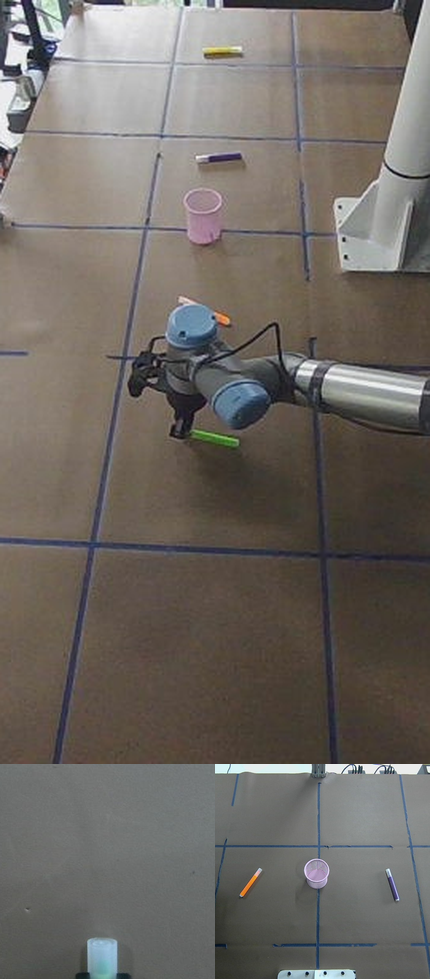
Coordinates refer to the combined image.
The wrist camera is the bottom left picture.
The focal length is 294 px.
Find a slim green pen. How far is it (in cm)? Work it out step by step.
Pixel: (101, 955)
Opposite edges: (87, 961), (117, 961)
Size in the image = 117 - 87 = 30 px
Real size ≈ 1.6 cm
Distance = focal length × real size / size in the image = 294 × 1.6 / 30 = 15.7 cm
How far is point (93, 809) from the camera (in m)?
0.168
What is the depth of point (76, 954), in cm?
16.3
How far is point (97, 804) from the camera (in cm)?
16.8
